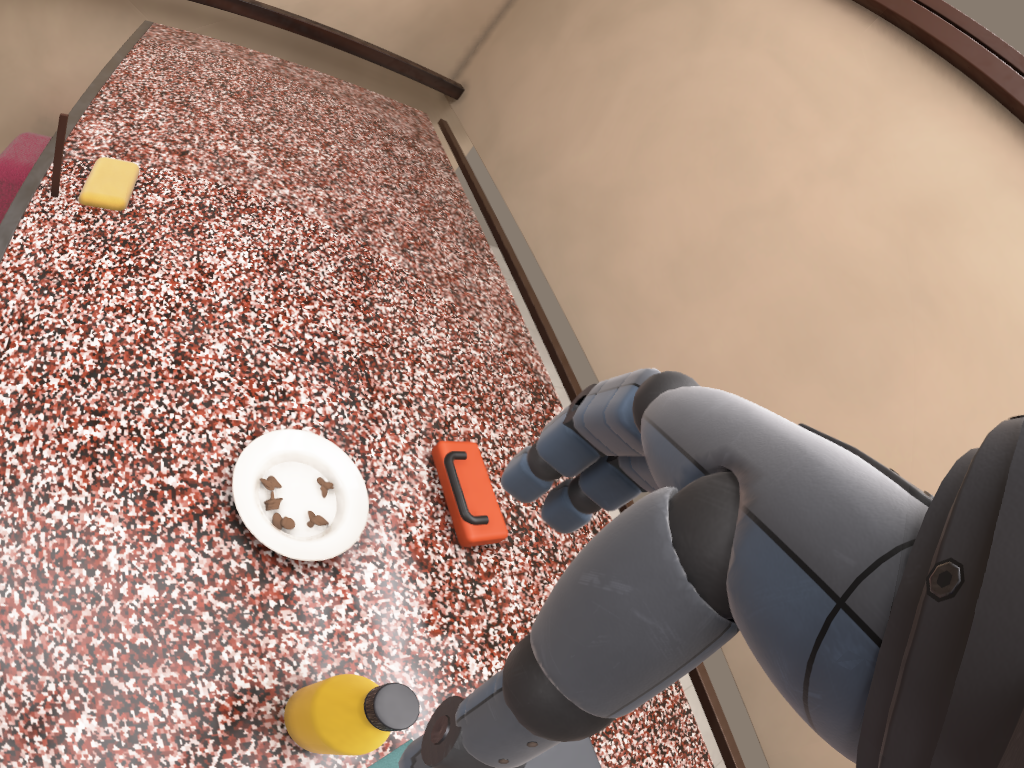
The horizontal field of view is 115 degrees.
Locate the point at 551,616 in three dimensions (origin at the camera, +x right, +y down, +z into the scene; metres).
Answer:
(0.006, 0.038, 0.077)

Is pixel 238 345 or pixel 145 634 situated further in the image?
pixel 238 345

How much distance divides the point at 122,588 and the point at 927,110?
1.25 meters

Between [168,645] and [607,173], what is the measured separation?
1.20 metres

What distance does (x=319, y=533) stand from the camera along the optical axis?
487mm

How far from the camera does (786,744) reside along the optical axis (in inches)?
25.94

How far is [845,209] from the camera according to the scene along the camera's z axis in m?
0.71

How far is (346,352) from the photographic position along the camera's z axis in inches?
26.34

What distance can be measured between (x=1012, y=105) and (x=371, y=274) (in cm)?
111.3

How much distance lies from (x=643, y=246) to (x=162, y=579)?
1012 mm

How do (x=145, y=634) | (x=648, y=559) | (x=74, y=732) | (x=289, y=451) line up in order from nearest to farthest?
(x=648, y=559) < (x=74, y=732) < (x=145, y=634) < (x=289, y=451)

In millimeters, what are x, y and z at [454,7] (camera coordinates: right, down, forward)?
(-206, -1351, 1486)

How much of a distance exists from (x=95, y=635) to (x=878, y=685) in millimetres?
494

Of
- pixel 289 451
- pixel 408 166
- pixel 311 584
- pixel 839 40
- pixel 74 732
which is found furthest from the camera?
pixel 408 166

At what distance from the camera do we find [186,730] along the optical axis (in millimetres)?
293

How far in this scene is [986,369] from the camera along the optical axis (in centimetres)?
52.2

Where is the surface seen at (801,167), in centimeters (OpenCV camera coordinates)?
(52.6, -39.3, 77.1)

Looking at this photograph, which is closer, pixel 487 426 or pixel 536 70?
pixel 487 426

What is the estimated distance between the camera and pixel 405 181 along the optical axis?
1.07 m

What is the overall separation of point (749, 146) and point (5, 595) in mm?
1247

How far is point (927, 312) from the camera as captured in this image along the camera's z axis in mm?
600

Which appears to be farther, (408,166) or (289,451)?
(408,166)

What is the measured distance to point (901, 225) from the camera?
633 millimetres
